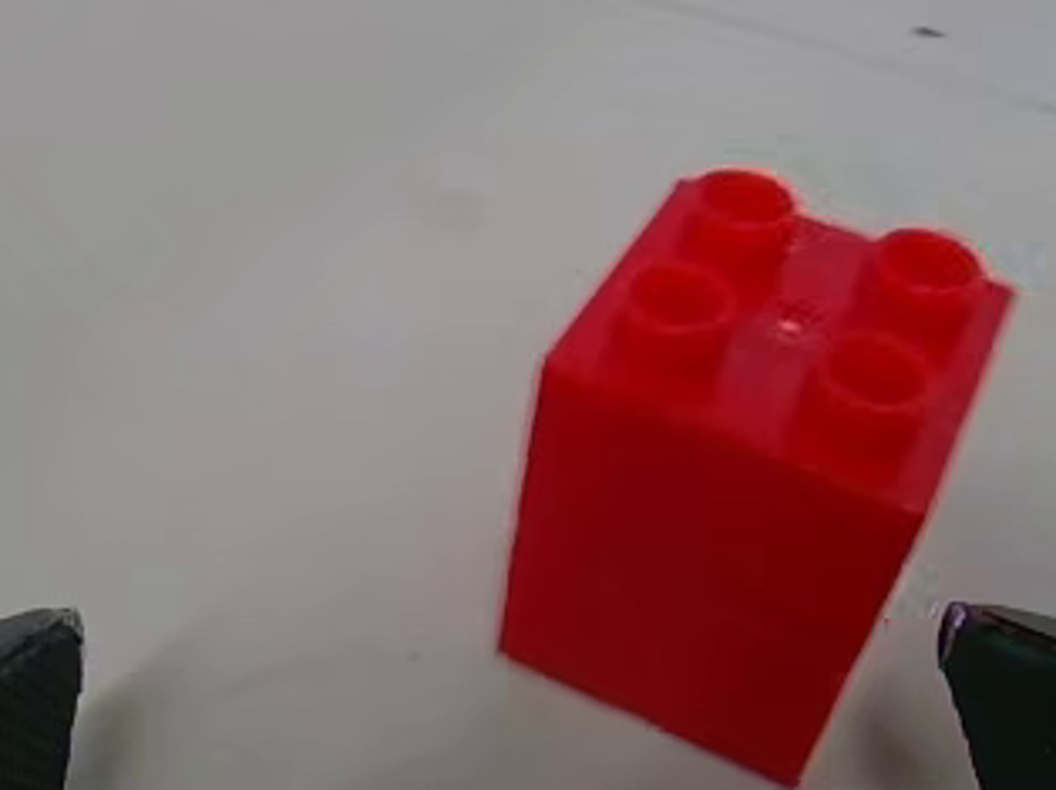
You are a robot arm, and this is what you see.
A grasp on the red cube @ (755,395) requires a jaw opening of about 3 cm.
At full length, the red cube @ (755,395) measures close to 5 cm.
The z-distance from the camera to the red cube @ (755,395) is 10 cm.
